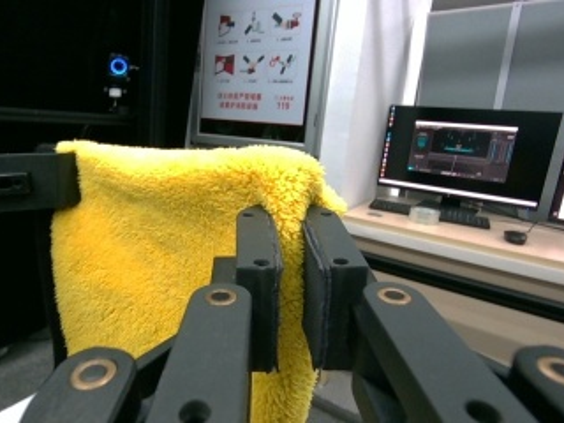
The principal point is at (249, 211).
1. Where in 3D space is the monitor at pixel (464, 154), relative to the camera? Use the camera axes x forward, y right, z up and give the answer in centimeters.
(153.6, 86.6, 22.9)
